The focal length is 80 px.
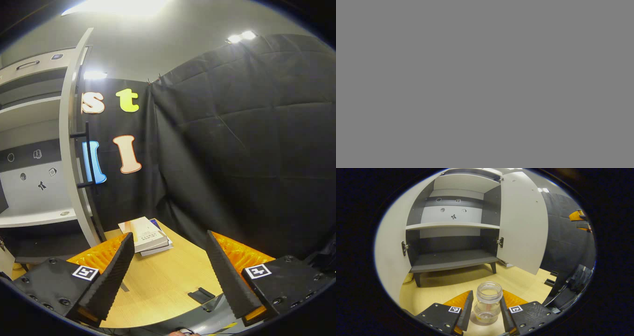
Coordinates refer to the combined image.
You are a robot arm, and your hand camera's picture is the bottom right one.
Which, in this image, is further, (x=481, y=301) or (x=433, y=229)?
(x=433, y=229)

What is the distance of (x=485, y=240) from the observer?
1.720 feet

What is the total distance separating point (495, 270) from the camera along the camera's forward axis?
1.540 ft

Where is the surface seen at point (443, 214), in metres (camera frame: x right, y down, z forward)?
(-0.314, -0.333, 0.426)

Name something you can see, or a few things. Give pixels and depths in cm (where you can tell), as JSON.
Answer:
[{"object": "cabinet", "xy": [452, 261], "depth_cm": 33.1}, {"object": "wooden table", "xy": [448, 284], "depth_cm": 32.6}, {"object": "coaster", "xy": [475, 322]}]

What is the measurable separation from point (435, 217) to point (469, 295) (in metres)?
0.591

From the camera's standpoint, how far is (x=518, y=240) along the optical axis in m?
0.290

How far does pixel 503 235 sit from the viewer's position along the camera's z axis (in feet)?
1.194

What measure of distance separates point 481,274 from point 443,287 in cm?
25.4

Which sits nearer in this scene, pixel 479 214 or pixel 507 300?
pixel 507 300

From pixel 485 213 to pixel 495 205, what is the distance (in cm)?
14.7

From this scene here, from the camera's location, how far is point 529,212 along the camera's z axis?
0.704 feet

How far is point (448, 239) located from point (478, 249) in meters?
0.244

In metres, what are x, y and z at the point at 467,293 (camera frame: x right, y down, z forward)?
(-0.033, 0.090, 0.124)

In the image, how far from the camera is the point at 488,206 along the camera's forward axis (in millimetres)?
480

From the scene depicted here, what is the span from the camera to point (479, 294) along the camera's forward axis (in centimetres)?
10.5

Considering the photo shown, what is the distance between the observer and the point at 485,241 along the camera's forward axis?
1.747 ft

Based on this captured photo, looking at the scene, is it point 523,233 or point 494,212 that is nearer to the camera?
point 523,233
